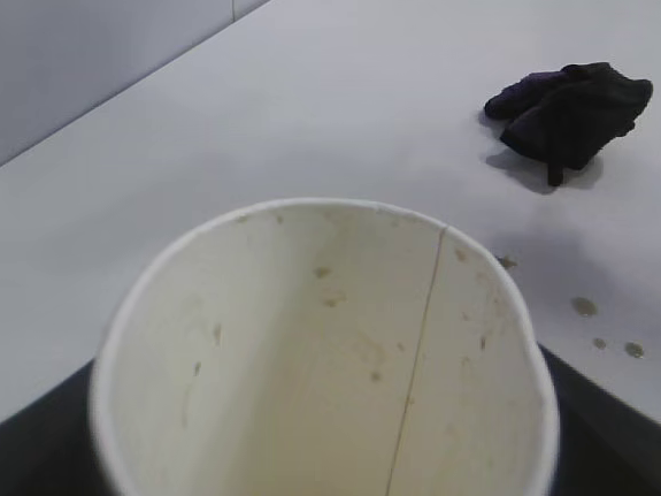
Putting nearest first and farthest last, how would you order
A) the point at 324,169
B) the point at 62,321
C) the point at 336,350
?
the point at 336,350 < the point at 62,321 < the point at 324,169

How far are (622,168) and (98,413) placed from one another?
1.096 feet

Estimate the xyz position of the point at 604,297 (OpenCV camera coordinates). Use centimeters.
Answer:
(13.1, 2.4, 28.8)

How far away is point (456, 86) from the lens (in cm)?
38.9

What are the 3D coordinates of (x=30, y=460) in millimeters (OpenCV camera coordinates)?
(-37, 26, 74)

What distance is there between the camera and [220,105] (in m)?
0.378

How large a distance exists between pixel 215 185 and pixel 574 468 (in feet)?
0.893

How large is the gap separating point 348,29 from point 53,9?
0.209 m

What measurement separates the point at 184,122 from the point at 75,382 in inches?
11.45

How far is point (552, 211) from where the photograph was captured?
1.050 feet

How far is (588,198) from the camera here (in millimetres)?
328

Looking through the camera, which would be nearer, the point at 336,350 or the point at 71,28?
the point at 336,350

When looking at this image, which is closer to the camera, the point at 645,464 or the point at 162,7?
the point at 645,464

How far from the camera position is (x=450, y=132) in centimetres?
35.6

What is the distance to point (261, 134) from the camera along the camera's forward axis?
14.05 inches

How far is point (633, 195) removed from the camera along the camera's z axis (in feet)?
1.087

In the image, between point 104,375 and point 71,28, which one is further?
point 71,28

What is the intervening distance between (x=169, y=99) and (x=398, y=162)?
15.8 centimetres

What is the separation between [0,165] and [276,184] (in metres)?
0.165

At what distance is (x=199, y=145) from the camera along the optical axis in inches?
13.86

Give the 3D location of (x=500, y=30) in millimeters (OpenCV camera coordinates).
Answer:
(128, -164, 446)

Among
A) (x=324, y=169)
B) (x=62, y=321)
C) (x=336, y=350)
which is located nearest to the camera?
(x=336, y=350)

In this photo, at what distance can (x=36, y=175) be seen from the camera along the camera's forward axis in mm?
342
